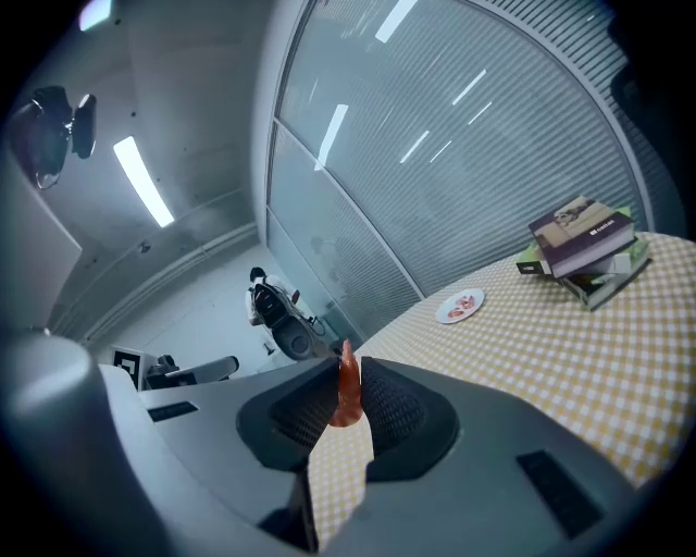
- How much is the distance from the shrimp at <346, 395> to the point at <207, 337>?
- 3.12 meters
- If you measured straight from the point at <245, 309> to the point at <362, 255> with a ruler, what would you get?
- 2.35 meters
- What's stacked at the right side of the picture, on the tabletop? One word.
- Books
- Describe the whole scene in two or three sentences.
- A dark gripper holds a small orange-red item over a table with a yellow and white checked cloth. On the table are a white plate with pinkish-orange pieces and a stack of books. Behind it are a glass partition with blinds, ceiling lights and some robotic-looking equipment, all tilted in the view.
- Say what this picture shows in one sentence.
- A tilted wide-angle view of a gripper holding a small orange-red item beside a checked tablecloth with a plate and books on it, in a room with a glass partition.
